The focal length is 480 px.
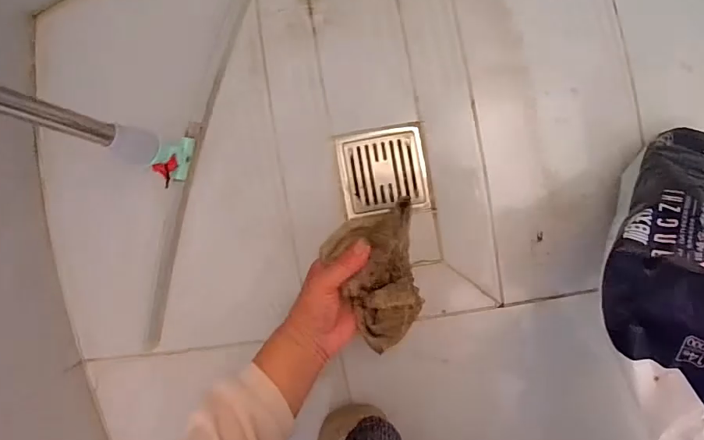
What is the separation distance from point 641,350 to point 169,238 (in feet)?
1.641

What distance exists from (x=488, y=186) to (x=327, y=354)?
24.9 centimetres

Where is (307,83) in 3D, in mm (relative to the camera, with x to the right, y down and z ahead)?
(-52, -156, 531)

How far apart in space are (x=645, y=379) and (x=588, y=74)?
37.0cm

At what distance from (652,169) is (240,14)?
0.470m

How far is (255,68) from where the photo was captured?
53.3 centimetres

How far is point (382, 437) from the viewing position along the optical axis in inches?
14.69

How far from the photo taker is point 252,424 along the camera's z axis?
14.22 inches

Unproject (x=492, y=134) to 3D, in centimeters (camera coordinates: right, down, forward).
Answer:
(15.2, -9.6, 50.7)

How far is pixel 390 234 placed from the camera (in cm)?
43.5

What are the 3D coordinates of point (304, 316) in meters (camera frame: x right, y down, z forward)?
(-0.043, 0.084, 0.417)

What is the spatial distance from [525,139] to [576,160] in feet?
0.209

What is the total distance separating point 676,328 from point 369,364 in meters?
0.368

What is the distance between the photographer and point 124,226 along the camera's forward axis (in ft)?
1.821

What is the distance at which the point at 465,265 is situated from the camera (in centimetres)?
52.2

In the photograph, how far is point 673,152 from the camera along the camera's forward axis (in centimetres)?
39.5

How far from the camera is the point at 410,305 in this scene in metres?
0.439

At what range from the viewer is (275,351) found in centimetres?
41.4
